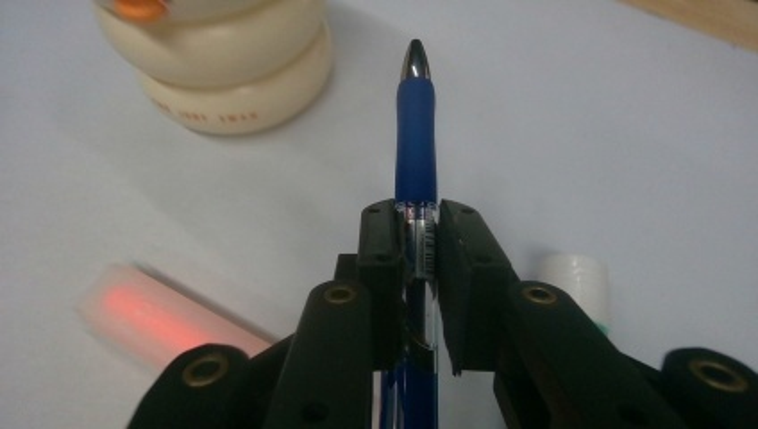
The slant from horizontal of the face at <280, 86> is 78 deg.
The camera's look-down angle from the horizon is 62 deg.
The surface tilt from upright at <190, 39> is 18 deg.
